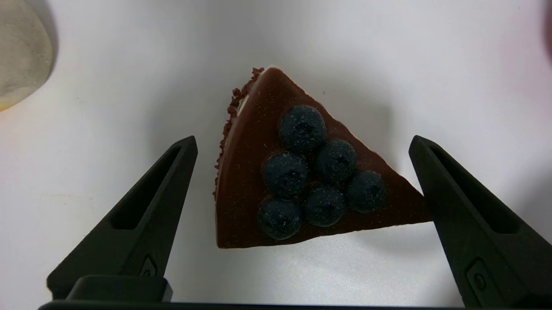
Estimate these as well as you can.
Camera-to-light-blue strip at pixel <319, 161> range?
I can't spot any light-blue strip.
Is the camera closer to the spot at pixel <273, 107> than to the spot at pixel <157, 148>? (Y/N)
Y
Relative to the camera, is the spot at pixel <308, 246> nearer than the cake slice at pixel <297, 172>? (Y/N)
N
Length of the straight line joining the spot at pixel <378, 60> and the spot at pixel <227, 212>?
4.5in
